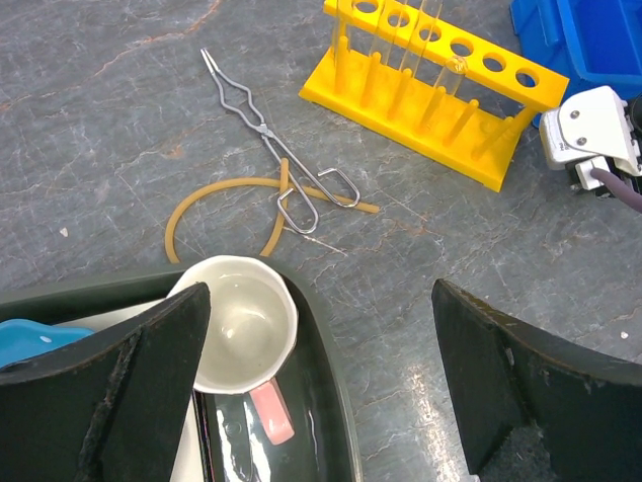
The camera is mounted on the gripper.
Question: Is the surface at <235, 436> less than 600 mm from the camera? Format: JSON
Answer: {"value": true}

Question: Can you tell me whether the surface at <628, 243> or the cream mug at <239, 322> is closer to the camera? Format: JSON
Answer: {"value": "cream mug at <239, 322>"}

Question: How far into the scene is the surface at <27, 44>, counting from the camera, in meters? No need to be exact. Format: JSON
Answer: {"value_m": 0.43}

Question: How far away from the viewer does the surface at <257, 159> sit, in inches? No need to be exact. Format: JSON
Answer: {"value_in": 16}

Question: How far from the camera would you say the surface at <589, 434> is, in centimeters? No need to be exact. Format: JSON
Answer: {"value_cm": 6}

